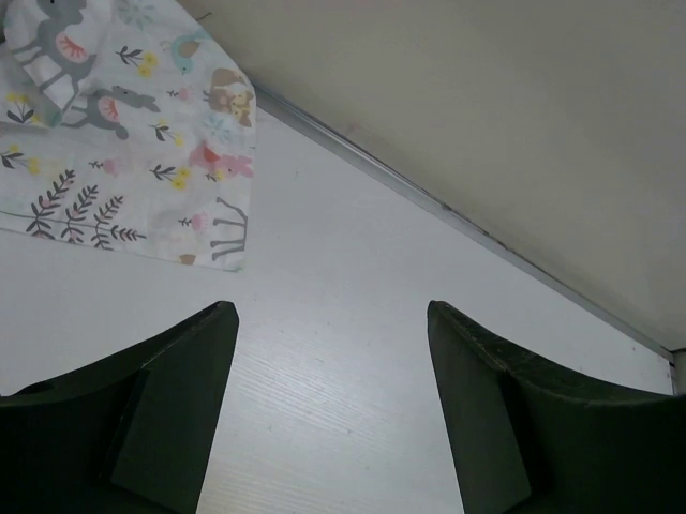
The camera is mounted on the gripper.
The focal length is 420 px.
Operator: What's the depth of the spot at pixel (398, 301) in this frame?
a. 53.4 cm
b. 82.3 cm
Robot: a
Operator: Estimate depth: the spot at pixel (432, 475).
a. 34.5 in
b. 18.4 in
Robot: b
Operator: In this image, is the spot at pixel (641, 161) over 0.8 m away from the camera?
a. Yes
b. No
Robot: b
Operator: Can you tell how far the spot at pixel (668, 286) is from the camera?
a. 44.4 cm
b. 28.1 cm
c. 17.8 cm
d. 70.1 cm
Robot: d
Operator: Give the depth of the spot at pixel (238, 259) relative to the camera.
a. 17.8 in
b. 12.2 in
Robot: a
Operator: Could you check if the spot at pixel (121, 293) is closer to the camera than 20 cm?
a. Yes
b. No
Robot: b
